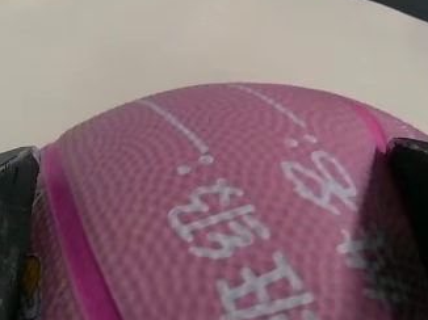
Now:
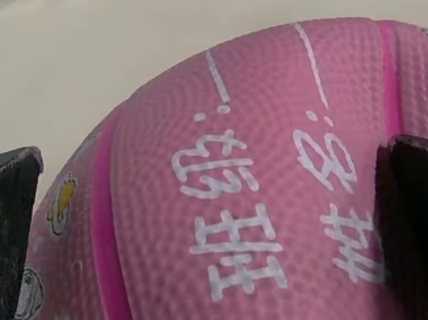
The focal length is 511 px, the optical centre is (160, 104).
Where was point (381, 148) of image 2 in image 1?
on the gripper
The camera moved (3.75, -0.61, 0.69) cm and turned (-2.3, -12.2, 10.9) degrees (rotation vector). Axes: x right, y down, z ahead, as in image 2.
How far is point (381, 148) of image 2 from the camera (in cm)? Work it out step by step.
Same point in image 1: it moves with the camera, so can't triangulate
Depth: about 9.8 cm
